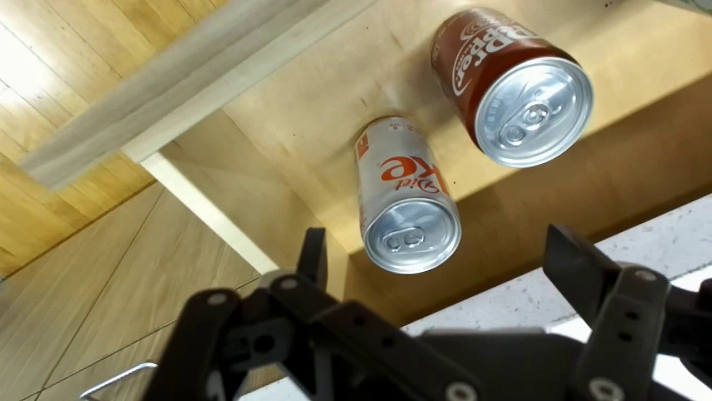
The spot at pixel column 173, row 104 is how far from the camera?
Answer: 168 millimetres.
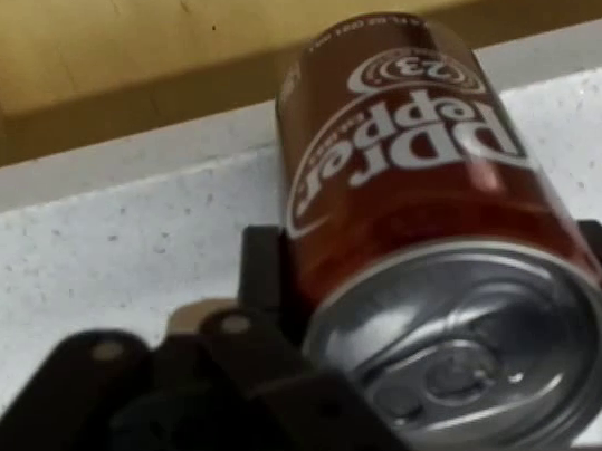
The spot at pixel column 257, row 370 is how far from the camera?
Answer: 112 millimetres.
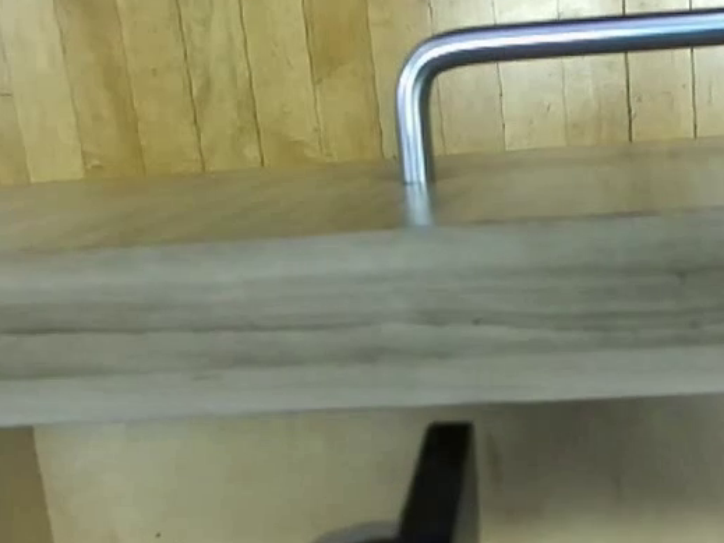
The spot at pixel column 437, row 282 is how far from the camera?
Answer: 145 millimetres.
